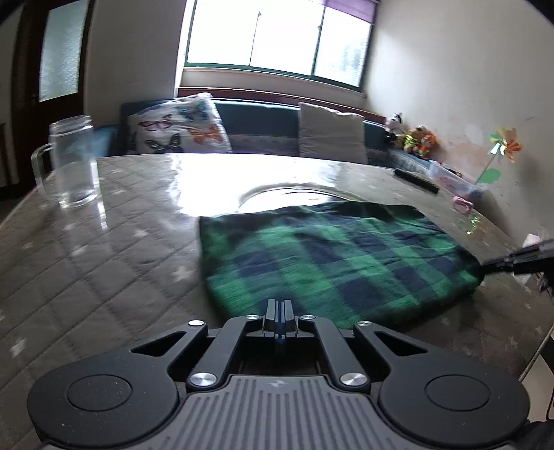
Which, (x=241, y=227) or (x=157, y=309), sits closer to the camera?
(x=157, y=309)

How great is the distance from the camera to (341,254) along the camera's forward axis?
301mm

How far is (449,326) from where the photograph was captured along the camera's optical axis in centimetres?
24.6

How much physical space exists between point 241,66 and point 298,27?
32.06 inches

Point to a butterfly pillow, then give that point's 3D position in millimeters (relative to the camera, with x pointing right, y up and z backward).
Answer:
(180, 128), at (-632, 723, -1428)

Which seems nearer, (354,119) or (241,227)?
(241,227)

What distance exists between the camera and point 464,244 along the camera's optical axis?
1.419 ft

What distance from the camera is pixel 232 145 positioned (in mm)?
1851

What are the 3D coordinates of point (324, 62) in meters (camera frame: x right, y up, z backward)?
(0.510, 2.082, -2.408)

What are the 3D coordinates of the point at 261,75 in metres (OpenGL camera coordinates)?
(-0.190, 1.724, -2.239)

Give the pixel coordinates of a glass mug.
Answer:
[71,163]

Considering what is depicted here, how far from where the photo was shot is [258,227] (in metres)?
0.319

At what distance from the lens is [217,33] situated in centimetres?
193.8

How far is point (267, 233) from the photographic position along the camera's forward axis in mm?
309

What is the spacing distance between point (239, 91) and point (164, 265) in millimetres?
2236

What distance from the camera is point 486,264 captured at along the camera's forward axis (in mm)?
300

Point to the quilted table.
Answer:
[104, 263]

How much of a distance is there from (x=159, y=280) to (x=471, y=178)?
83.32 inches

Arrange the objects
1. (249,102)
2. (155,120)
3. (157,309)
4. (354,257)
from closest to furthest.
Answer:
(157,309) < (354,257) < (155,120) < (249,102)

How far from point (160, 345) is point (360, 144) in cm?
220.5
